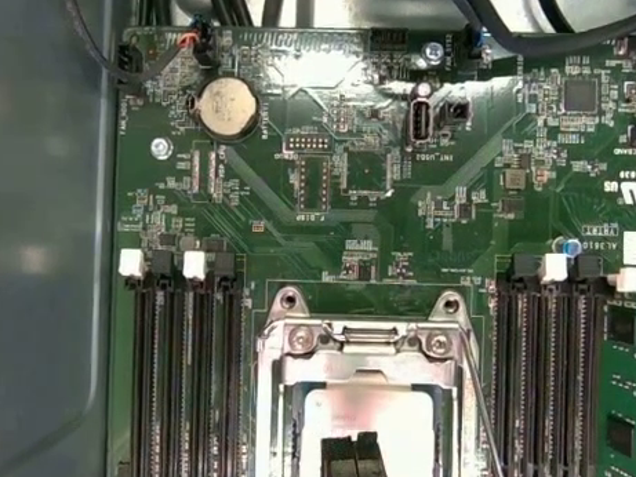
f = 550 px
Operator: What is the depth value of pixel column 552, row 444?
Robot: ~18.4 cm
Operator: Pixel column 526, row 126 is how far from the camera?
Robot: ~19.0 cm
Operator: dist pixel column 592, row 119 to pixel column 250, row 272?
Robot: ~13.1 cm
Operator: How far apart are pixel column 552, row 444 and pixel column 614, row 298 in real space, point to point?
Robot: ~5.4 cm
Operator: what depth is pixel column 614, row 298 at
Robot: ~17.5 cm
